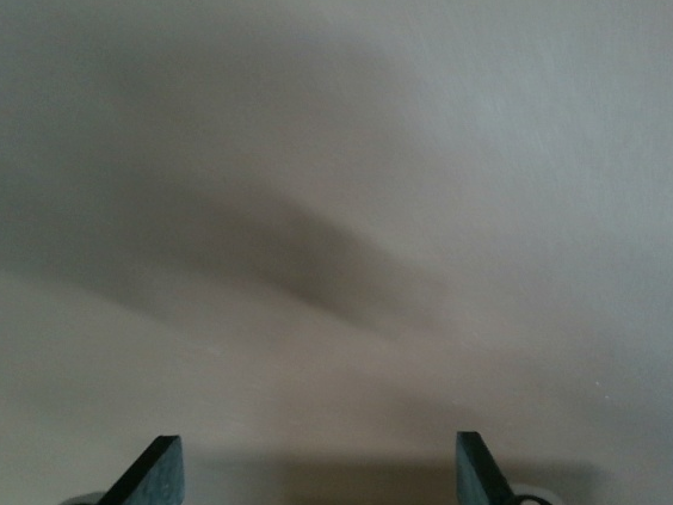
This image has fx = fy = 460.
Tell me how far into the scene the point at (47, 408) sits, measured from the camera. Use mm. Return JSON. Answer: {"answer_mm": 272}
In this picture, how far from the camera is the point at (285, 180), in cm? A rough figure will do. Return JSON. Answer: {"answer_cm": 21}
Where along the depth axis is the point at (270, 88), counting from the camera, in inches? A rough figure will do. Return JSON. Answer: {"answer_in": 8}
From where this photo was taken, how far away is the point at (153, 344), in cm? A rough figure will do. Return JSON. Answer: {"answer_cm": 25}
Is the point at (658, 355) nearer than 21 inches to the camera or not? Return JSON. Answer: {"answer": true}
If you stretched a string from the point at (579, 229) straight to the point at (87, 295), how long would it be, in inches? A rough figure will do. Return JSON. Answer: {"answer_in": 10}
